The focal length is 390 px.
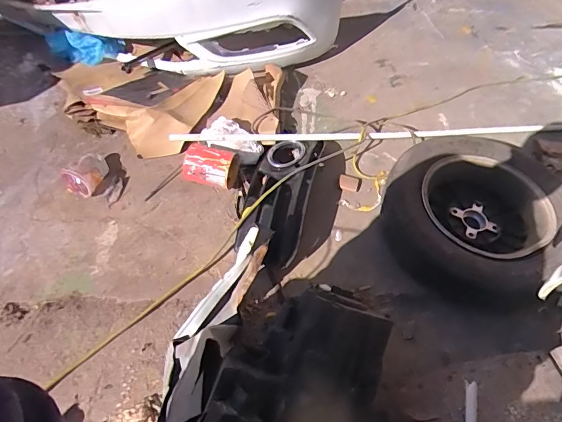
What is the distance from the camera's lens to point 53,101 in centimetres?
138.8

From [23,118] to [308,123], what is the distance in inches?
38.31

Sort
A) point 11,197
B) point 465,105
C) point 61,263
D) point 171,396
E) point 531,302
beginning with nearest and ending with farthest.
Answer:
point 171,396, point 531,302, point 61,263, point 11,197, point 465,105

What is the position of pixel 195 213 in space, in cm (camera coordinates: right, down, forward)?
(-24.2, 0.6, 111.0)

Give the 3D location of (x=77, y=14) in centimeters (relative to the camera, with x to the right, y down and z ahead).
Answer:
(-73.4, -70.8, 142.4)

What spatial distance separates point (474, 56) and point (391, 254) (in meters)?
1.18

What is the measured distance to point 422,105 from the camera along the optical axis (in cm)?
144.6

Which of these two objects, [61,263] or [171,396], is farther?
[61,263]

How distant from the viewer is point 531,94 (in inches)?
60.53

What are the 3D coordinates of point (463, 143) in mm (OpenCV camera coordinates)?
(547, -202, 1146)

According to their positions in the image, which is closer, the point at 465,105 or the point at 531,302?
the point at 531,302

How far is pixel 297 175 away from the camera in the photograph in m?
1.11

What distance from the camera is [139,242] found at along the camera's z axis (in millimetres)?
1061

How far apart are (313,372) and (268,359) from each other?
0.10 metres

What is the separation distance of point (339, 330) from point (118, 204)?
75.1 centimetres

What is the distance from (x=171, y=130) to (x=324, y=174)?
51.5 cm

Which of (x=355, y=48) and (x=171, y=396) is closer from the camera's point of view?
(x=171, y=396)

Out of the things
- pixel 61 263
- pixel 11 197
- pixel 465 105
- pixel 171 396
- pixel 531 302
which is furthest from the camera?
pixel 465 105

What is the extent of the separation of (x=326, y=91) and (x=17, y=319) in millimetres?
1179

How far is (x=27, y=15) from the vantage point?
5.099 feet

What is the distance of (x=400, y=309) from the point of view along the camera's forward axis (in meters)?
0.94

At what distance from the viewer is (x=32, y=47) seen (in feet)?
5.08

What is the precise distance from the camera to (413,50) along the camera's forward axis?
5.556 feet
